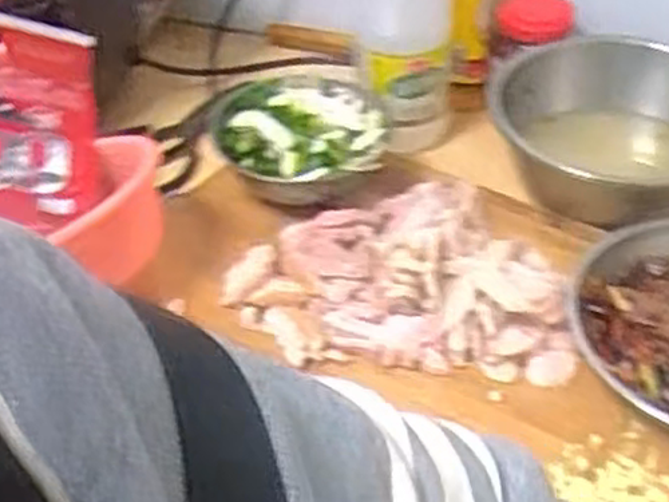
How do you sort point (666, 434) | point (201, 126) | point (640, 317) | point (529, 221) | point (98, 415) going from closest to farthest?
point (98, 415)
point (666, 434)
point (640, 317)
point (529, 221)
point (201, 126)

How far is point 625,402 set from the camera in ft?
1.933

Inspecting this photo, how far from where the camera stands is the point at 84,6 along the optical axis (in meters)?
0.913

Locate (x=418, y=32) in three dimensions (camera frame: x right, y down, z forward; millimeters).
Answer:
(77, -194, 832)

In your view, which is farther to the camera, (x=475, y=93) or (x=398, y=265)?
(x=475, y=93)

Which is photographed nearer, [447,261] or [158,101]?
[447,261]

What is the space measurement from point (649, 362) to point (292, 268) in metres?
0.273

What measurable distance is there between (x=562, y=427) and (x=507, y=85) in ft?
1.248

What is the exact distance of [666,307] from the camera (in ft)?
2.130

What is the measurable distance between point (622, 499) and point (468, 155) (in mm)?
398

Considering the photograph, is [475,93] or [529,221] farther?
[475,93]

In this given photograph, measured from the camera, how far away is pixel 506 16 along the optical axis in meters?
0.860

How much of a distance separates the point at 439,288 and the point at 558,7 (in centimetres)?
35.3

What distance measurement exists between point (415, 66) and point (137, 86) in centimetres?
30.3

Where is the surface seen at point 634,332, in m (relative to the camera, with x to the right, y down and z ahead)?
(0.216, 0.058, 0.640)

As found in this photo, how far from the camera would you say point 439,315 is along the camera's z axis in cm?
64.9

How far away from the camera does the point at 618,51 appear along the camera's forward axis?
2.758ft

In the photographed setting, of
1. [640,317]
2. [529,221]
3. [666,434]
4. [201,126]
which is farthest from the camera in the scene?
[201,126]

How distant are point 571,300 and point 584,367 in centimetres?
4.9

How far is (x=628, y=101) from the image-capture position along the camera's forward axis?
2.841 feet

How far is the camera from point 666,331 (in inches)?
24.86

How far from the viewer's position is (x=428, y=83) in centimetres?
81.8

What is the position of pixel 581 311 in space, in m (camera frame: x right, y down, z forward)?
(0.178, 0.043, 0.645)
